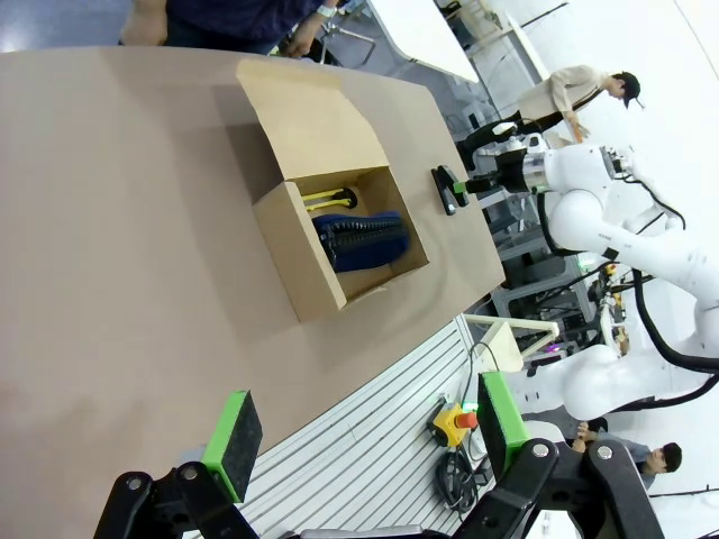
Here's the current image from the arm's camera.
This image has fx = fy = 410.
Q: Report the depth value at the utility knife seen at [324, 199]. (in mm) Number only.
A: 662
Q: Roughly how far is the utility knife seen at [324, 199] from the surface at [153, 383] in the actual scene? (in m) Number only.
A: 0.396
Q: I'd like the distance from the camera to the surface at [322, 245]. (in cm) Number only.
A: 53.8
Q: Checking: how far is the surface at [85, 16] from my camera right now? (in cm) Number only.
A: 115.2
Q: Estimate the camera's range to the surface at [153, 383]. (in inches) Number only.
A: 15.7
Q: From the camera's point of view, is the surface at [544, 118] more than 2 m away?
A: Yes.
